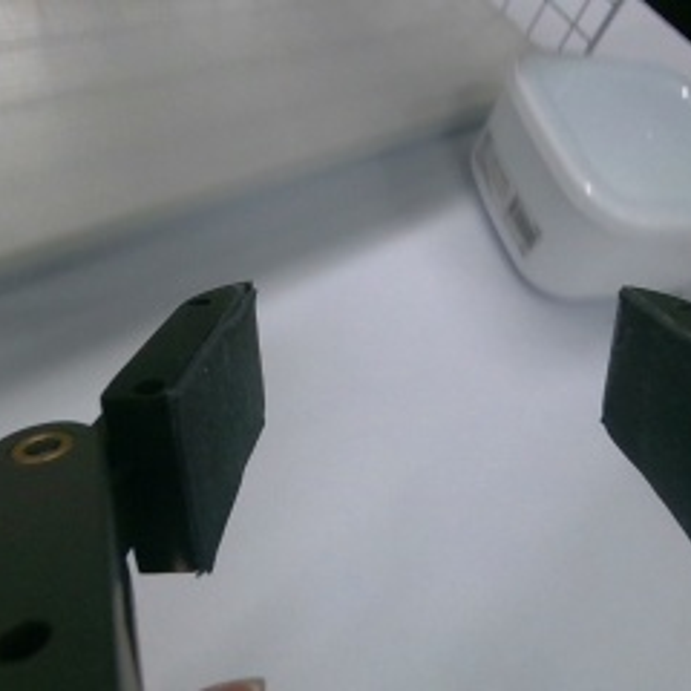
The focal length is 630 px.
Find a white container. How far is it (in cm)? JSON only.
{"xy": [620, 165], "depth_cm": 26.5}
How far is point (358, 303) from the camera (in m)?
0.269
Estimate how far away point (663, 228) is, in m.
0.258
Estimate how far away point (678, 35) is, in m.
0.545
